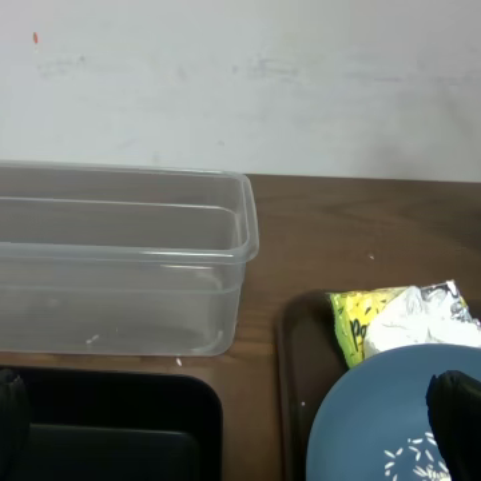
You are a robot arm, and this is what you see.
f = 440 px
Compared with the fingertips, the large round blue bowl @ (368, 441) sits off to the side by 8 cm to the right.
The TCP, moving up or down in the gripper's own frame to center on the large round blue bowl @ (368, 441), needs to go 14 cm down.
